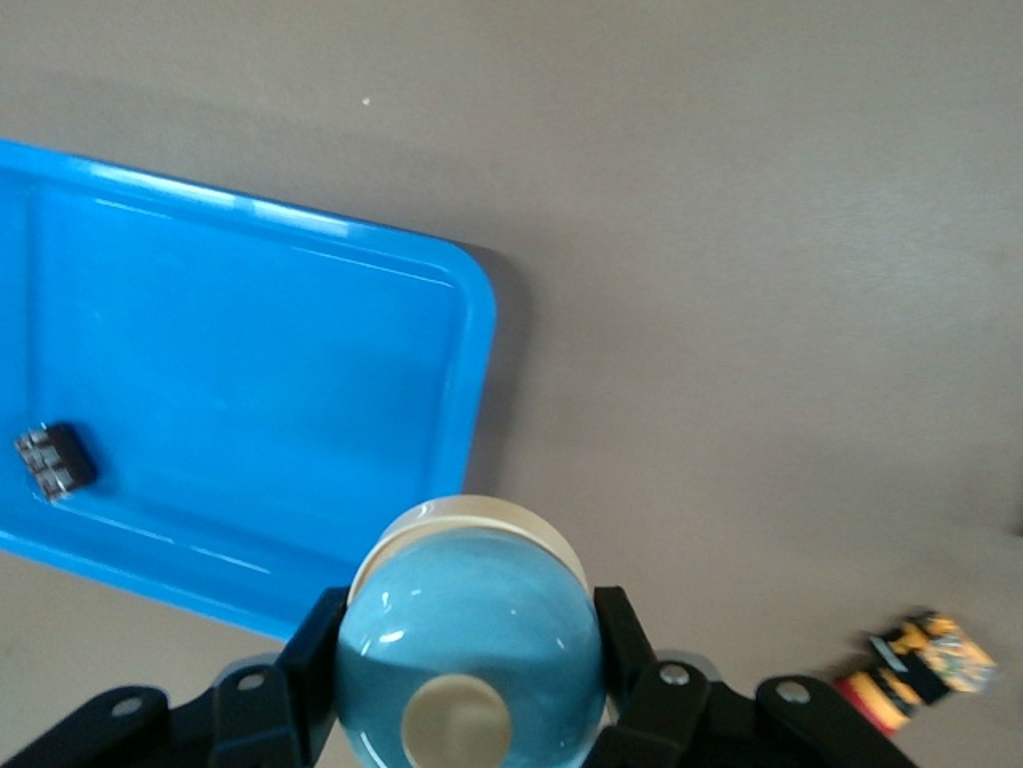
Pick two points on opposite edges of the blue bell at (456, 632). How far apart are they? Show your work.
Actual size ≈ 5.4 cm
Edge pixels: (339, 632), (600, 632)
Size in the image = 600 - 339 = 261 px
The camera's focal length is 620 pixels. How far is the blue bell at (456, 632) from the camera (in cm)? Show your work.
Depth = focal length · actual size / size in the image = 620 · 5.4 / 261 = 12.8 cm
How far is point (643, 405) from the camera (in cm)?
34.4
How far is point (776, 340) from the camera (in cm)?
32.3
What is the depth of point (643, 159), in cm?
31.4
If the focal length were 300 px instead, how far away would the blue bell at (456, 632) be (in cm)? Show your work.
Depth = focal length · actual size / size in the image = 300 · 5.4 / 261 = 6.2 cm
